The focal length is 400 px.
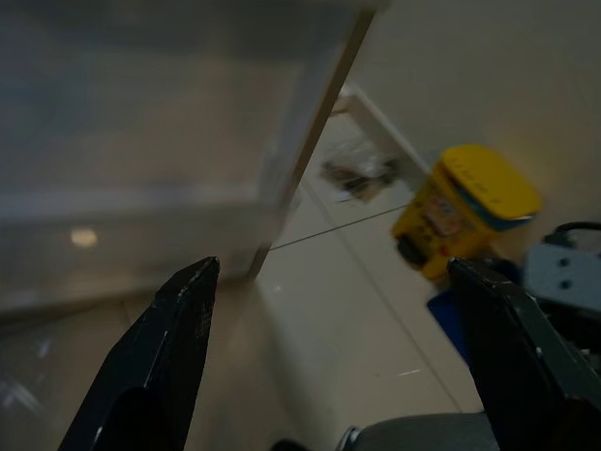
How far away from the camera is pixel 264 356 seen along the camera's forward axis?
819 mm

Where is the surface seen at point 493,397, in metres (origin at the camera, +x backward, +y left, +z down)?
(-0.084, -0.041, 0.037)

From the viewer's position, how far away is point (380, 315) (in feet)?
2.91

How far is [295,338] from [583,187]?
27.26 inches

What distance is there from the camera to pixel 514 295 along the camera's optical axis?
0.269 ft

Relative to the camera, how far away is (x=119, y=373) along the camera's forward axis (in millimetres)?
67

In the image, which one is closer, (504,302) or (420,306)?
(504,302)

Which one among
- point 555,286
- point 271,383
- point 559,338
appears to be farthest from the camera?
point 271,383

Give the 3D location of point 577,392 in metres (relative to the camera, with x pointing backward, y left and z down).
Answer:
(-0.063, -0.045, 0.027)

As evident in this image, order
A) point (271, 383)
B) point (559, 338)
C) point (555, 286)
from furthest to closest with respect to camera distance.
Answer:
point (271, 383) > point (555, 286) > point (559, 338)

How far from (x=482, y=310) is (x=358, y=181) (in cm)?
100.4

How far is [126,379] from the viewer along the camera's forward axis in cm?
6.6

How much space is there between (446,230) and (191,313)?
0.87 meters

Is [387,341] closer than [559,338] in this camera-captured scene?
No

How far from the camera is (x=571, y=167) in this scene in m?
0.83

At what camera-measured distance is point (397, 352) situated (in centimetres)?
85.5

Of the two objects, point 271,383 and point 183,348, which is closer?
point 183,348

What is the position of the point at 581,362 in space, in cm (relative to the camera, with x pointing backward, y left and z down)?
(-6.7, -4.9, 2.4)

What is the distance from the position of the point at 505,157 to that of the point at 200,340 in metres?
0.96

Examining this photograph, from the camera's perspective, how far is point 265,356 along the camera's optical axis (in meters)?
0.82

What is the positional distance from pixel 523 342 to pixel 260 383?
0.80 m

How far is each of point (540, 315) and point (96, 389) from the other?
8.2 cm

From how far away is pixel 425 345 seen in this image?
873mm
